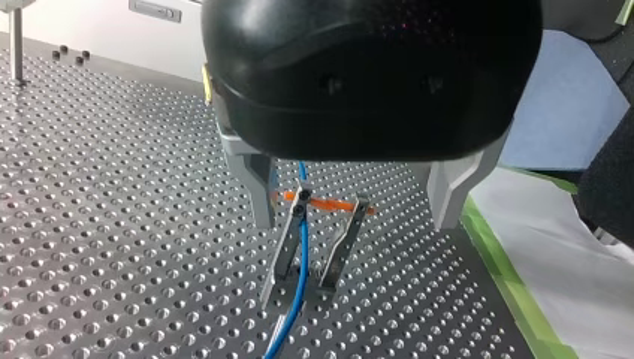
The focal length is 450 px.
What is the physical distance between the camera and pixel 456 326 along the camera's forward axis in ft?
1.310

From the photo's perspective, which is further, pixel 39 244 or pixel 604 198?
pixel 604 198

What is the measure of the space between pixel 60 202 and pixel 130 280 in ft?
0.354

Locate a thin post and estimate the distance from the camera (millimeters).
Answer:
(287, 247), 190 millimeters

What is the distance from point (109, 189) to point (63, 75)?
0.264m

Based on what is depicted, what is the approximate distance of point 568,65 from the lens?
1069 mm

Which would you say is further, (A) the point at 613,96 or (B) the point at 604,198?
(A) the point at 613,96

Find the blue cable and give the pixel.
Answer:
(299,287)

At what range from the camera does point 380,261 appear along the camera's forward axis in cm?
44.8

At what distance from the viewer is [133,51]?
74.6 cm

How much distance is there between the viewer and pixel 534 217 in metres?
0.676

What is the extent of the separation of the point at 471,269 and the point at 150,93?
18.49 inches

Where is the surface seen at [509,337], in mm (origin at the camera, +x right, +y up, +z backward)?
(168, -129, -410)

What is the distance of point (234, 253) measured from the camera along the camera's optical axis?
15.36 inches

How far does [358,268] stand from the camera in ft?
1.399

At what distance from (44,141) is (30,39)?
0.301 meters

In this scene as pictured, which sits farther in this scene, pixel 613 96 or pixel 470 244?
pixel 613 96

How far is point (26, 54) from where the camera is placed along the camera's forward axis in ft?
1.977

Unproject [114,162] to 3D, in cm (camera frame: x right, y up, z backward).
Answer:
(-20.7, 3.1, -45.4)
